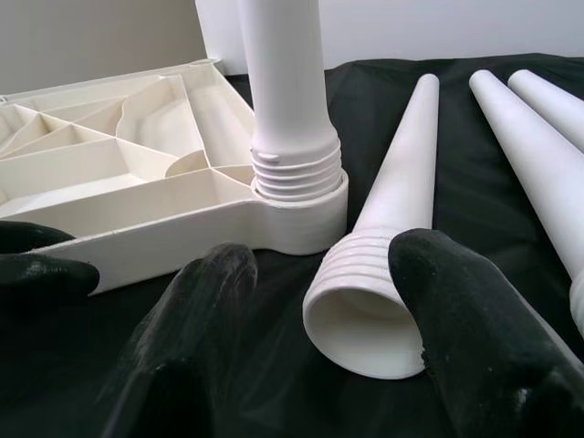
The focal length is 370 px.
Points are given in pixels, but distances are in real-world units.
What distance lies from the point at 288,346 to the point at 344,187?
0.096m

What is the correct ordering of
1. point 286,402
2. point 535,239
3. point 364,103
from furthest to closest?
point 364,103 > point 535,239 > point 286,402

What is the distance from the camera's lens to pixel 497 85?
340mm

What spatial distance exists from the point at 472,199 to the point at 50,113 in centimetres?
45.7

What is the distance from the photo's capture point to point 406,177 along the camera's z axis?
0.209 metres

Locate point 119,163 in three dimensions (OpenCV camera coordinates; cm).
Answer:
(-15.1, -4.5, 32.1)

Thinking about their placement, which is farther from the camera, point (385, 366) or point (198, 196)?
point (198, 196)

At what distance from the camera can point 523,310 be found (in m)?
0.061

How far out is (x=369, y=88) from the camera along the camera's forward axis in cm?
41.5

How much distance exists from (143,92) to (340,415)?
0.436 meters

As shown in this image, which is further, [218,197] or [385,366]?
[218,197]

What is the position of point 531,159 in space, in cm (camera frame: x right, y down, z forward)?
(14.2, -3.3, 21.8)

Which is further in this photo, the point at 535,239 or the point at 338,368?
the point at 535,239

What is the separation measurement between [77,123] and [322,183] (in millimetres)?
288

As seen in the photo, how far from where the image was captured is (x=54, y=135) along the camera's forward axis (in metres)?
0.335

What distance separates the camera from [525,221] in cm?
20.9

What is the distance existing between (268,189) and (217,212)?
3.0cm

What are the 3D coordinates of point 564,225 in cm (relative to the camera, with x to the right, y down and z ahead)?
(12.5, 0.5, 16.8)

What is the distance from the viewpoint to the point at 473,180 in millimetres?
254

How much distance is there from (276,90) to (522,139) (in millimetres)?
169

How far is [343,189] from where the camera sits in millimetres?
210

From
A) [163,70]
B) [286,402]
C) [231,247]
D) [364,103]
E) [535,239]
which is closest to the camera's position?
[231,247]

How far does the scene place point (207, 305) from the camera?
66 mm
